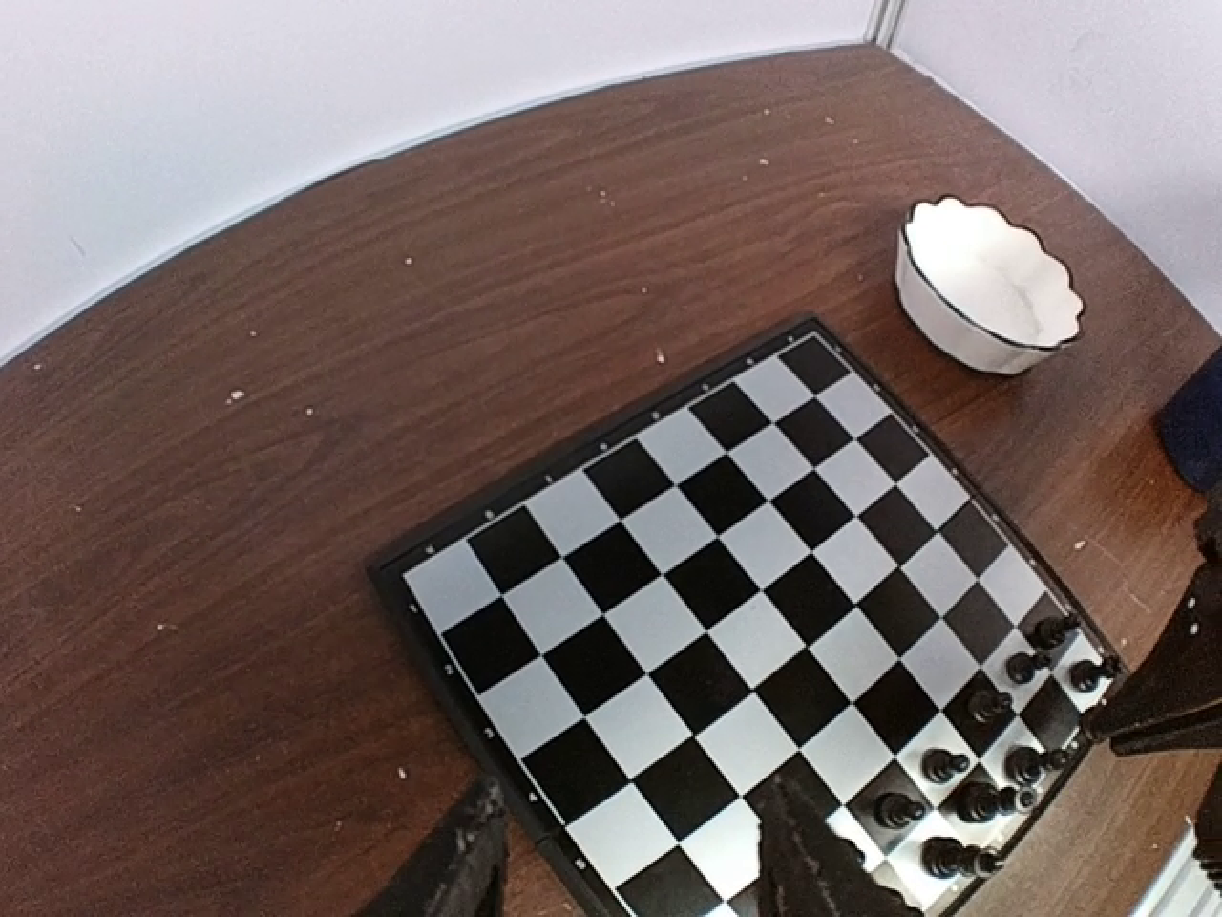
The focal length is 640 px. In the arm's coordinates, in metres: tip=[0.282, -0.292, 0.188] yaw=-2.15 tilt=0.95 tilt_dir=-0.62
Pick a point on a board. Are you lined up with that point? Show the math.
Board: pixel (669, 554)
Going straight down, the gripper lands at: (610, 815)
Error right in the picture ≈ 0.023 m
Error up in the picture ≈ 0.112 m
Picture right, in the arm's axes = (cos(yaw), sin(yaw)) = (cos(-2.15), sin(-2.15)) = (-0.547, -0.837)
Picture up, in the arm's axes = (-sin(yaw), cos(yaw)) = (0.837, -0.547)
Move = error right × picture right + error up × picture up = 0.023 × (-0.547, -0.837) + 0.112 × (0.837, -0.547) = (0.081, -0.081) m
New position = tip + move = (0.282, -0.292) + (0.081, -0.081) = (0.363, -0.373) m
Length of the move = √(0.081² + (-0.081)²) = 0.115 m
Lined up (within 0.02 m)? 0.115 ≥ 0.02, so no
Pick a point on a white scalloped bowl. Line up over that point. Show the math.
White scalloped bowl: pixel (988, 283)
Going straight down, the gripper lands at: (610, 815)
Error right in the picture ≈ 0.263 m
Error up in the picture ≈ 0.323 m
Picture right, in the arm's axes = (cos(yaw), sin(yaw)) = (cos(-2.15), sin(-2.15)) = (-0.547, -0.837)
Picture up, in the arm's axes = (-sin(yaw), cos(yaw)) = (0.837, -0.547)
Move = error right × picture right + error up × picture up = 0.263 × (-0.547, -0.837) + 0.323 × (0.837, -0.547) = (0.126, -0.397) m
New position = tip + move = (0.282, -0.292) + (0.126, -0.397) = (0.408, -0.689) m
Length of the move = √(0.126² + (-0.397)²) = 0.417 m
Lined up before the move (within 0.02 m)? 0.417 ≥ 0.02, so no
